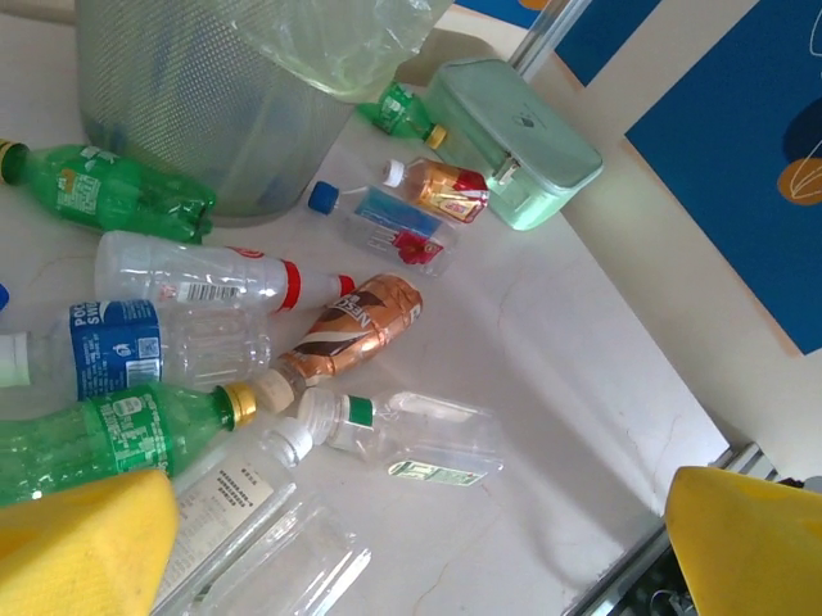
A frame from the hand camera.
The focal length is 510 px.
If the gripper ignored the item closer to the image's top edge, which of the yellow cap at <240, 394> or the green bottle at <104, 191> would it pick?
=> The yellow cap
Swinging the camera to the right, is the yellow cap at <240, 394> lost from view later or earlier than the middle of the current shot?
=> Earlier
Cutting a strip off one side of this photo to lose the green bottle at <104, 191> but keep the yellow cap at <240, 394>, which side should I cut, left or right?
=> Left
